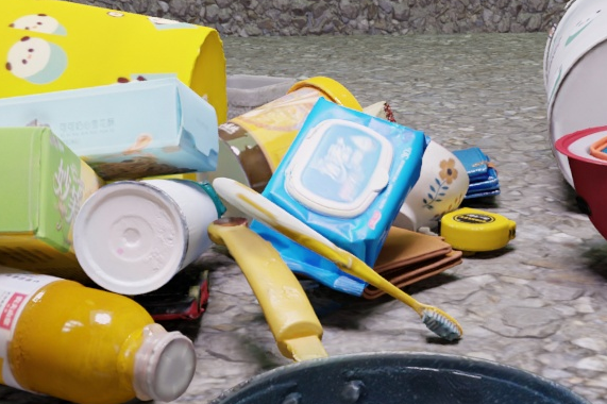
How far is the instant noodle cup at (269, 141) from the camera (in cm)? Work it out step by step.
Edges: (206, 180), (331, 78)
True size across the view ~ 13.2 cm
Size in the image = sqrt((331 - 206)**2 + (180 - 78)**2) = 161 px
Focal length ~ 980 px
Depth = focal length * true size / size in the image = 980 * 13.2 / 161 = 80.3 cm
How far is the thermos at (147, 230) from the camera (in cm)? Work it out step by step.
Edges: (74, 217), (219, 217)
True size across the view ~ 10.0 cm
Size in the image = 219 - 74 = 145 px
Depth = focal length * true size / size in the image = 980 * 10.0 / 145 = 67.6 cm
